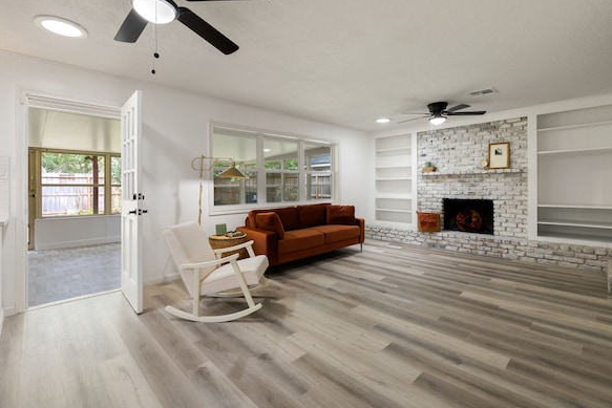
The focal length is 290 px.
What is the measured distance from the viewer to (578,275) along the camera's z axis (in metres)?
3.84

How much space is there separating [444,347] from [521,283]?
213cm

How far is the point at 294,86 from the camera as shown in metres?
3.76

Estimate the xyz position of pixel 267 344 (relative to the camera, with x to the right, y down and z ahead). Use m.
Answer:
(-0.30, 1.10, 2.29)

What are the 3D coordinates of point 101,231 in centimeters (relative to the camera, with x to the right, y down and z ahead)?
(-492, 64, 711)

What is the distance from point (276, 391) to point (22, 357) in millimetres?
1922

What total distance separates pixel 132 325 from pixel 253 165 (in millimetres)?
2971

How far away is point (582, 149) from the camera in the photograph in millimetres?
4240

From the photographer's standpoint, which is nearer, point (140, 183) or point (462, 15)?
point (462, 15)

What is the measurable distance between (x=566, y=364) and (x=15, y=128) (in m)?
5.07

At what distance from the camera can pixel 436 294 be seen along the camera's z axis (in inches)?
128

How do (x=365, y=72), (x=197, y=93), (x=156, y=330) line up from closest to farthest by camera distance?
(x=156, y=330), (x=365, y=72), (x=197, y=93)

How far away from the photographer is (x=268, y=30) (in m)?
2.42

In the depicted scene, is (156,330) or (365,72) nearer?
(156,330)

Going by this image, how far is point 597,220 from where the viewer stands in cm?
446

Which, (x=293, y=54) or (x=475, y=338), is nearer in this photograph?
(x=475, y=338)

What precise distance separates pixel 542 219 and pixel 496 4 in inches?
169

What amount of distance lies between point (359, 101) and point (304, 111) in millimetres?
1069

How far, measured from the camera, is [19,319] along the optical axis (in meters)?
2.81

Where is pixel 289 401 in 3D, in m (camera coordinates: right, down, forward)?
(-0.09, 1.13, 1.70)

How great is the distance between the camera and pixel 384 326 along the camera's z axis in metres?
2.54

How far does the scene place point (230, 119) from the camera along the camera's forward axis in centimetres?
448

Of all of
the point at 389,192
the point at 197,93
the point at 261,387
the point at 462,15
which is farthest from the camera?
the point at 389,192
